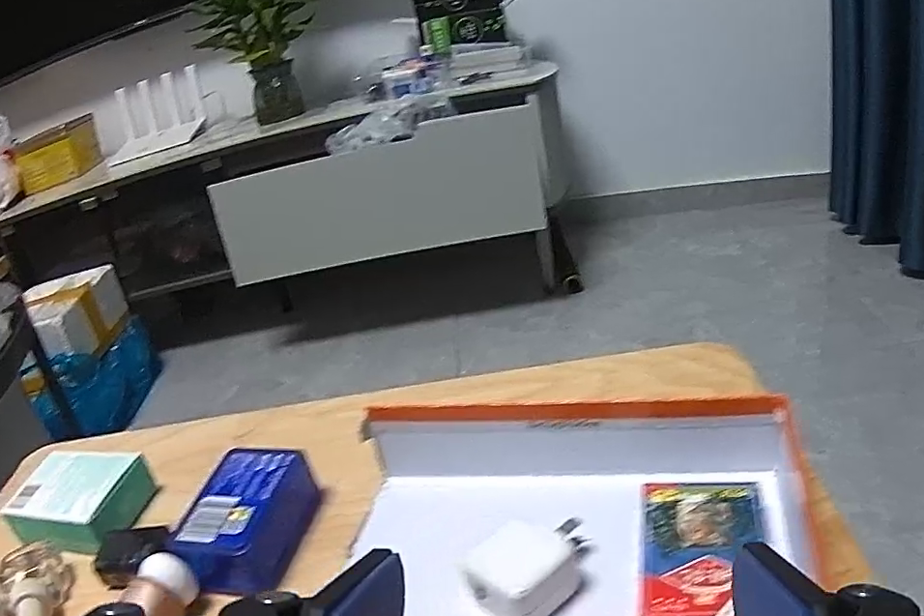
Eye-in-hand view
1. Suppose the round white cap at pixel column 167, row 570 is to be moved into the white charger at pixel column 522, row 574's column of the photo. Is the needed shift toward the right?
yes
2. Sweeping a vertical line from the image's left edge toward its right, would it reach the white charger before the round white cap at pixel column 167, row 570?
no
